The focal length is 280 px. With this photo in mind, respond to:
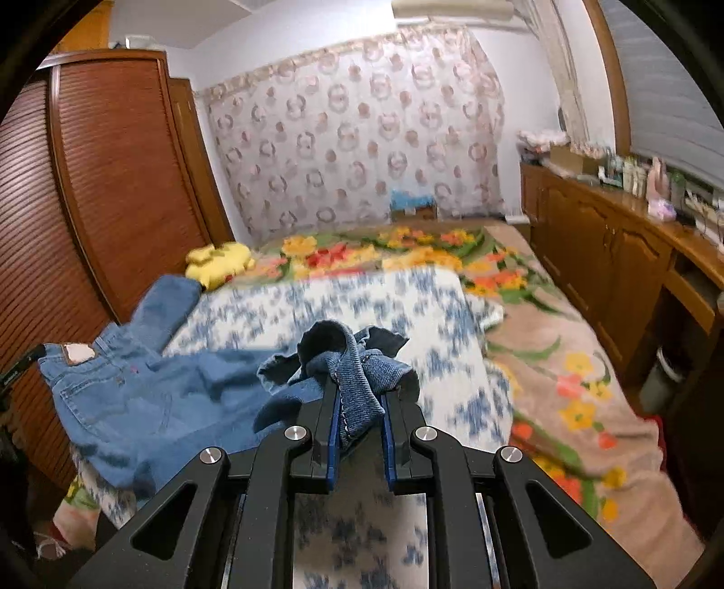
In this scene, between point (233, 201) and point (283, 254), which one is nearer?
point (283, 254)

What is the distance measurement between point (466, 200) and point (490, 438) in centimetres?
199.7

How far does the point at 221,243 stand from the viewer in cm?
136.7

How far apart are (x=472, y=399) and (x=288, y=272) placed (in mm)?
1080

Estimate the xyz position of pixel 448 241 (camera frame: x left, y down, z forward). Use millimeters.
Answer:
(-404, -315, 1199)

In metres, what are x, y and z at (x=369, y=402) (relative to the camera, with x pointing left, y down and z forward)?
(-0.004, 0.034, 0.100)

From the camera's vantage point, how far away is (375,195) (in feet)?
6.504

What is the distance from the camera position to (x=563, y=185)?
1148 millimetres

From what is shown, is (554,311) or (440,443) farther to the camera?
(554,311)

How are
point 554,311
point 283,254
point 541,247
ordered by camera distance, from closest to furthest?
point 554,311 → point 283,254 → point 541,247

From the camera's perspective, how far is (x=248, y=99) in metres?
1.599

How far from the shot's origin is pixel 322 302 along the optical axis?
18.57 inches

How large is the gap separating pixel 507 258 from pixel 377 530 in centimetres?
107.3

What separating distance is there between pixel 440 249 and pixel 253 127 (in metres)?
1.747

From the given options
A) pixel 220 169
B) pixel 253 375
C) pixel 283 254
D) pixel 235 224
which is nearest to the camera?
pixel 253 375

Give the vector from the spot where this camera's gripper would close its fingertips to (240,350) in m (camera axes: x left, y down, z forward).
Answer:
(0.170, 0.019, 0.249)

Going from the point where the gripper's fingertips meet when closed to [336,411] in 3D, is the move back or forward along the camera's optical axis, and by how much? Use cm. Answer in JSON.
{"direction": "back", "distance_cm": 3.2}

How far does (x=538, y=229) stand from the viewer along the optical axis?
161.9 centimetres

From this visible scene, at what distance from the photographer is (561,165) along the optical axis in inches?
45.22

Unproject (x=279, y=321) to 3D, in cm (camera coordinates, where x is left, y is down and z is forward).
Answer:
(13.0, 1.6, 45.2)

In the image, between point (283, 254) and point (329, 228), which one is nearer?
point (283, 254)

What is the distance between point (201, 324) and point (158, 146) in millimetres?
1096

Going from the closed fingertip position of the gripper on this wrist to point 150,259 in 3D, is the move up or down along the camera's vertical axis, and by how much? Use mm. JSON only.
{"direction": "up", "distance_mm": 257}

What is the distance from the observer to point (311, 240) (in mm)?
1477

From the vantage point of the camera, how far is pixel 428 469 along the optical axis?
0.222 feet

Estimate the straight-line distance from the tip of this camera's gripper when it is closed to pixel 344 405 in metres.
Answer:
0.025

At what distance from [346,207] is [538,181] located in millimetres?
1426
